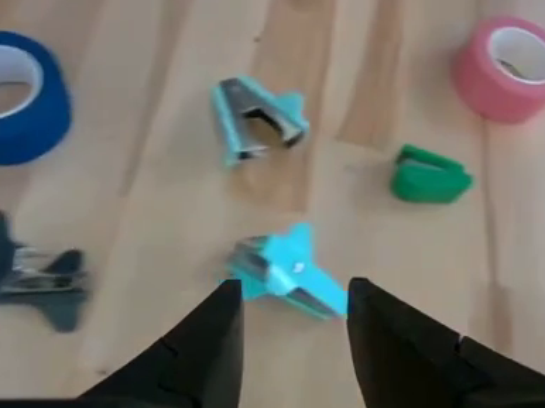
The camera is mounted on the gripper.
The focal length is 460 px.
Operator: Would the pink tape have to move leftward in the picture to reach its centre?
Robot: Yes
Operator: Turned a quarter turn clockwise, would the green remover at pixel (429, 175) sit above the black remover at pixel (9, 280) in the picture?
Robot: No
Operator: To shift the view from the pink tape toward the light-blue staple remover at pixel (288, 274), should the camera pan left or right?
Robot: Left
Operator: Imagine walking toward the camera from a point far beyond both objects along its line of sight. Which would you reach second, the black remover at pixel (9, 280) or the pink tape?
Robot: The black remover
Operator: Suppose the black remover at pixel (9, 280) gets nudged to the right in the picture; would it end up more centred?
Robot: Yes
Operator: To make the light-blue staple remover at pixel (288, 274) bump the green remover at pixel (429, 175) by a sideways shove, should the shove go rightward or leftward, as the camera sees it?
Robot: Rightward
